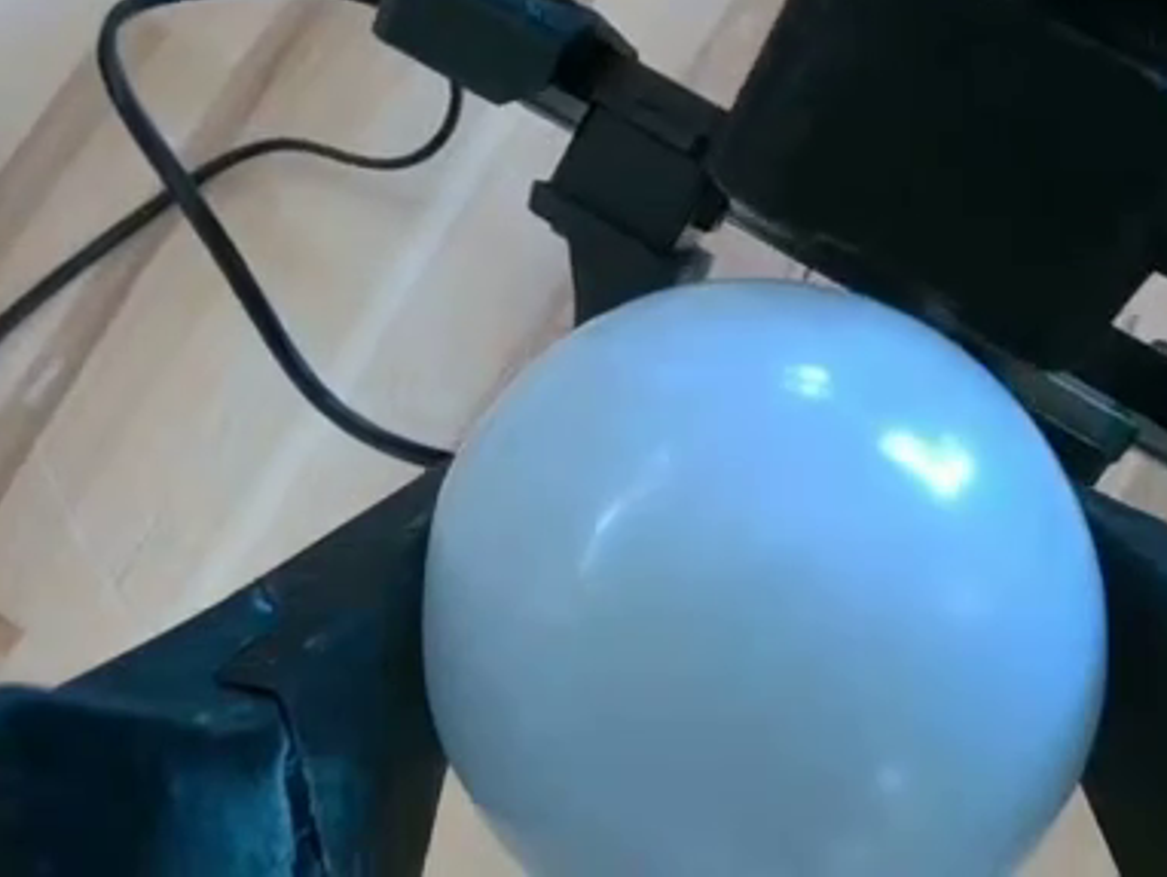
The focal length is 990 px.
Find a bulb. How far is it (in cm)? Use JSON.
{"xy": [765, 582], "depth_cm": 7.1}
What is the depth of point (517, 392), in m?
0.08
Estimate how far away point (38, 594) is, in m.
0.28
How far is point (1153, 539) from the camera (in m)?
0.08
